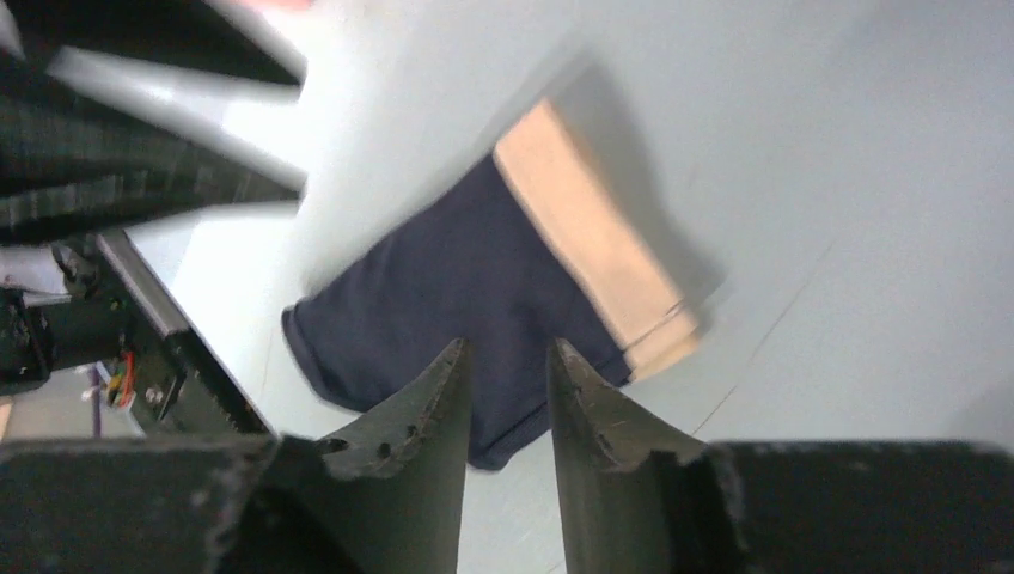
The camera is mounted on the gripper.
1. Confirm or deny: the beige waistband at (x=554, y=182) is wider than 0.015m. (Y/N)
Y
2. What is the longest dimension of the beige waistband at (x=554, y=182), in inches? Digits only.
5.4
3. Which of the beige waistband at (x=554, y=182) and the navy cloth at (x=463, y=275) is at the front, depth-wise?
beige waistband
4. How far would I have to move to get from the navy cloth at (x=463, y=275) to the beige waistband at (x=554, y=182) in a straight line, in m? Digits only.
0.078
